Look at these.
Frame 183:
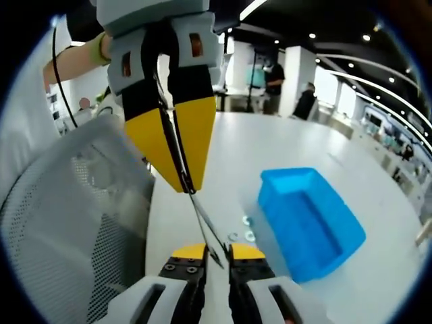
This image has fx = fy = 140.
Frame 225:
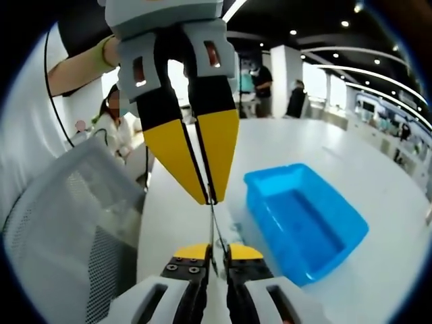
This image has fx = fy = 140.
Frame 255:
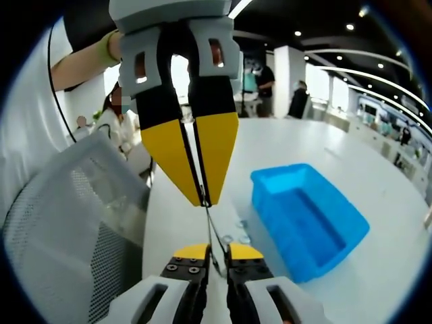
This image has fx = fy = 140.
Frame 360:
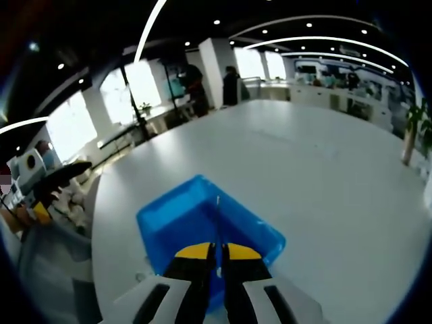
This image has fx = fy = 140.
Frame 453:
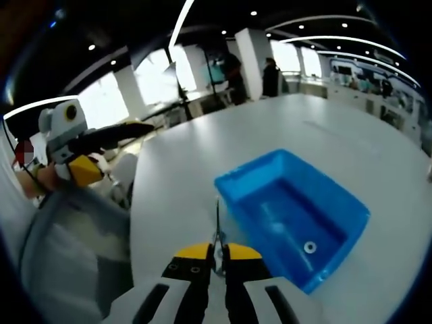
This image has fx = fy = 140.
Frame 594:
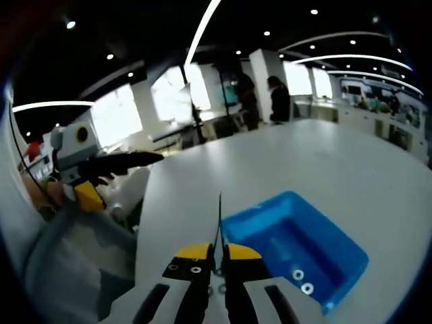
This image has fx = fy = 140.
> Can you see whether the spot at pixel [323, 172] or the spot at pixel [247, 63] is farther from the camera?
the spot at pixel [247, 63]
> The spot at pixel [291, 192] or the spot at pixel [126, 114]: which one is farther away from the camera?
the spot at pixel [126, 114]
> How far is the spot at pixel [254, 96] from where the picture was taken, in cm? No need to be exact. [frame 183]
around 181 centimetres
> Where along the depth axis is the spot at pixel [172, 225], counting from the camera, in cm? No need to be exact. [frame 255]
around 19 centimetres
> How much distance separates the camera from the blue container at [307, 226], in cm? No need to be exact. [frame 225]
around 17 centimetres
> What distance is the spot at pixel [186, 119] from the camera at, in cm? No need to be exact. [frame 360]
around 216 centimetres
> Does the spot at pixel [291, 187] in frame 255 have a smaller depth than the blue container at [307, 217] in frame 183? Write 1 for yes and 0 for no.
0
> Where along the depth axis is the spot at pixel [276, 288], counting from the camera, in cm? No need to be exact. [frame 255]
around 5 centimetres
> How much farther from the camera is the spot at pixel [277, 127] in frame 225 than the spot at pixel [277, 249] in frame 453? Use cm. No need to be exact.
48 centimetres
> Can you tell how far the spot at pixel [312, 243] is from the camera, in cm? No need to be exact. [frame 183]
around 16 centimetres
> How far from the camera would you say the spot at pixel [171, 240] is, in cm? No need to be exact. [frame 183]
around 17 centimetres
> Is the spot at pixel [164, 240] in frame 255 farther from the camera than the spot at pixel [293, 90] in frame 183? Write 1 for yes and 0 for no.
0
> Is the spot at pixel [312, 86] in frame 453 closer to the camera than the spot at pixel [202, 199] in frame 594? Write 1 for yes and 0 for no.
0
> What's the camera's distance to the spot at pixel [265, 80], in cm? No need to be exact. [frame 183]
around 144 centimetres
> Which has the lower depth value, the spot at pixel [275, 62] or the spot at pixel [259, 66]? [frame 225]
the spot at pixel [259, 66]
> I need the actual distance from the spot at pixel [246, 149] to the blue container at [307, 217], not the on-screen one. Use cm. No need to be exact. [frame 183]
around 24 centimetres
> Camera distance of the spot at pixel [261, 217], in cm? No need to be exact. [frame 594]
around 20 centimetres
